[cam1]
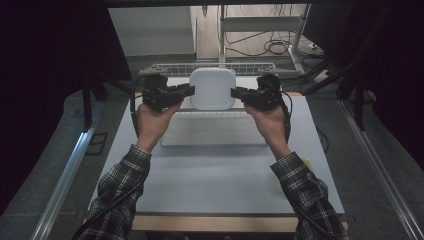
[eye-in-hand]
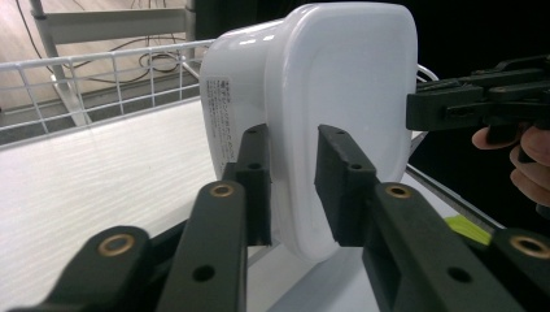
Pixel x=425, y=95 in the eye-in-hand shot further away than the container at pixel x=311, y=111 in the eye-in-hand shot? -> Yep
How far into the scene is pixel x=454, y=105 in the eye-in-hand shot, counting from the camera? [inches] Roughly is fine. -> 7
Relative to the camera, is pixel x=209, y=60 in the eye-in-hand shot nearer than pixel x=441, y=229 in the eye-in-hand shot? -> Nope
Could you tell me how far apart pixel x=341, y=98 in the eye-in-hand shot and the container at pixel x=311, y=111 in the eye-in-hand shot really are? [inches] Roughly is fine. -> 1
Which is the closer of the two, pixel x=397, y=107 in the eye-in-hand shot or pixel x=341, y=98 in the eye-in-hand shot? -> pixel x=341, y=98 in the eye-in-hand shot
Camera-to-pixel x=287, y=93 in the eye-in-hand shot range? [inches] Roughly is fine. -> 4
